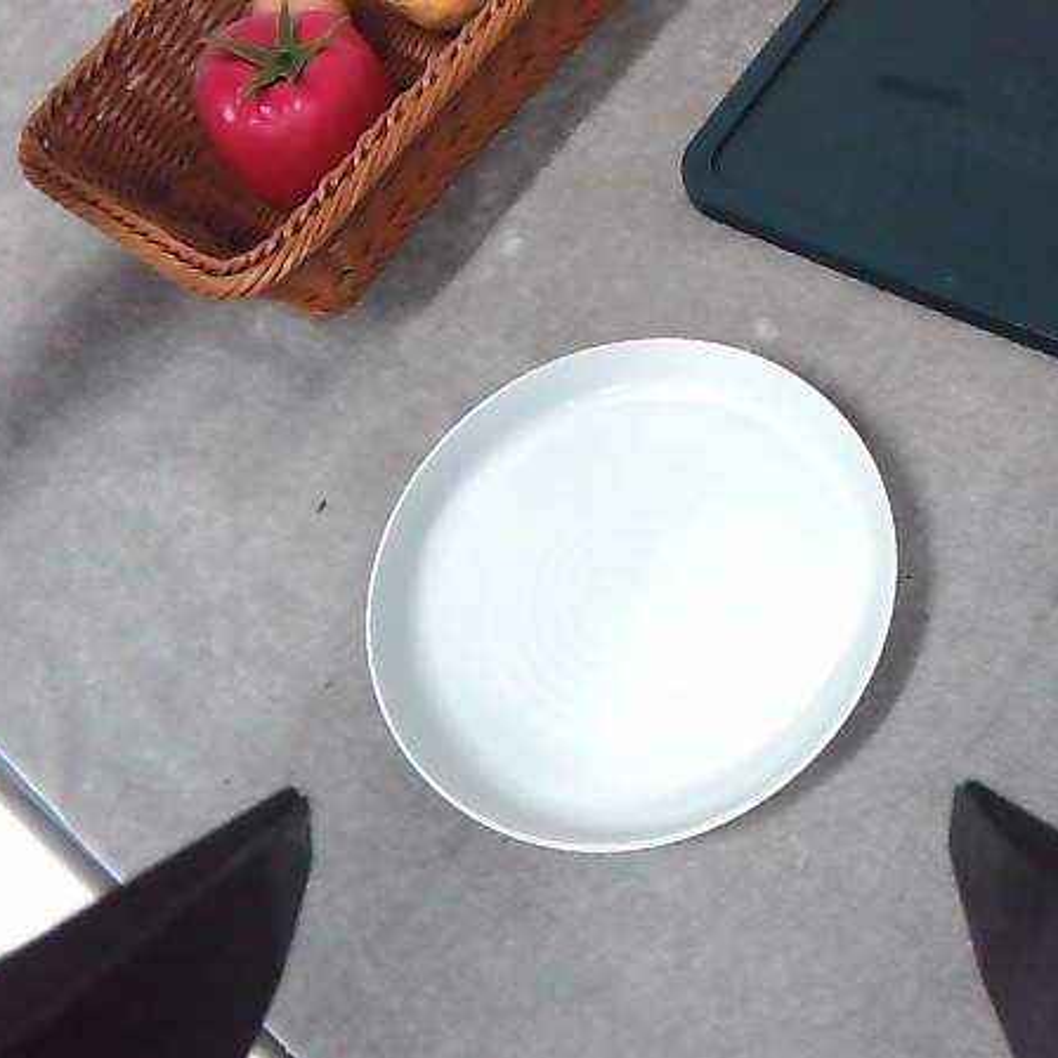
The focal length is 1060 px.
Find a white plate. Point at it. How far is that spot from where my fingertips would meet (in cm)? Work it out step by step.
Where the fingertips would meet: pixel (638, 819), depth ≈ 12.3 cm
White plate: pixel (634, 593), depth ≈ 37.1 cm
Forward = object depth - fingertip depth = 37.1 - 12.3 = 24.8 cm
Right of the fingertips ≈ 0.0 cm
Down from the fingertips ≈ -1.9 cm
Distance = sqrt(forward^2 + right^2 + down^2) = sqrt(24.8^2 + 0.0^2 + (-1.9)^2) = 24.9 cm
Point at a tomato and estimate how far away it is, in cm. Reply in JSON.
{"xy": [286, 98], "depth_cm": 44.7}
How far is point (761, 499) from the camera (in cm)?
37.1
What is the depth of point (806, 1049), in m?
0.304
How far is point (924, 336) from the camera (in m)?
0.383
